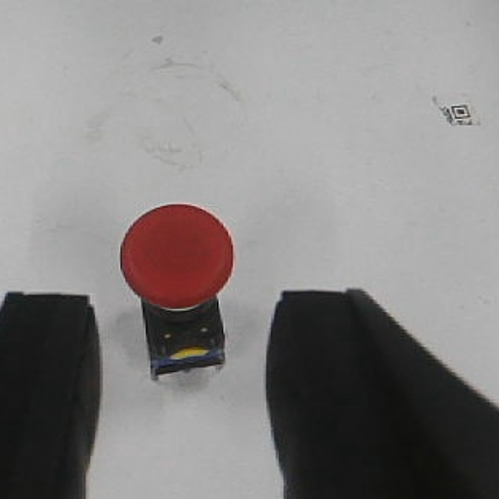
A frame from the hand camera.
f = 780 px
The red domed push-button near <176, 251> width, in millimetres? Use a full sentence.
The real-world width of the red domed push-button near <176, 251> is close to 37 millimetres.

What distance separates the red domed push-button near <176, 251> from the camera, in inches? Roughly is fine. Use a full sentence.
From the lens, the red domed push-button near <176, 251> is about 10 inches away.

